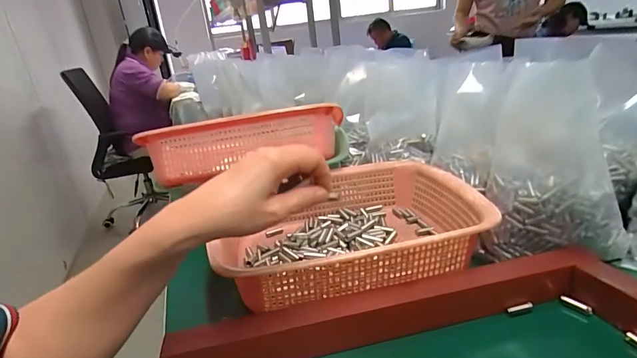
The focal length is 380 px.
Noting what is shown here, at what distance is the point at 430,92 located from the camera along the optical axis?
549mm

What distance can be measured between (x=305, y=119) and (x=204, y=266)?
23.7 cm

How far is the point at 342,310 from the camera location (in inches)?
12.55

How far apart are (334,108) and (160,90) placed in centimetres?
196.8

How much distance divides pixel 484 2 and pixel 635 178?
142.3 centimetres

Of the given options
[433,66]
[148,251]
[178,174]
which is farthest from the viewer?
[433,66]

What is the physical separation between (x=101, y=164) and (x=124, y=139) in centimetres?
19.2

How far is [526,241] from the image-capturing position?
1.273ft

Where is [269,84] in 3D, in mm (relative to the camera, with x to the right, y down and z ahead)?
(-115, -224, 885)

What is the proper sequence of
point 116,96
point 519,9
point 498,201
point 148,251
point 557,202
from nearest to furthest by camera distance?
point 148,251 < point 557,202 < point 498,201 < point 519,9 < point 116,96

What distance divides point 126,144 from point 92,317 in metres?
2.08

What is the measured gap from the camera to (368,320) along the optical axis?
31.9 centimetres

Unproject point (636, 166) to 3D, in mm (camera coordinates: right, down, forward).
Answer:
(358, -14, 423)

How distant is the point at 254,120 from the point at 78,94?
74.21 inches

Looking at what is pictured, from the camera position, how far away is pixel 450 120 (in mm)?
517

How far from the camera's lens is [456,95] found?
48.8 cm

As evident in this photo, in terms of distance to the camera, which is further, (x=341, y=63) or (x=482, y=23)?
(x=482, y=23)

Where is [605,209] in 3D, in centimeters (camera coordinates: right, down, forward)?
(28.1, 3.0, 36.7)

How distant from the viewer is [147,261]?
0.26 metres

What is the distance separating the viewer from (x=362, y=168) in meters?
0.54

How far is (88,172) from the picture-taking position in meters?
2.12

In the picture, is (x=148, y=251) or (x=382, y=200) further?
(x=382, y=200)

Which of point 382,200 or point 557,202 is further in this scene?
point 382,200
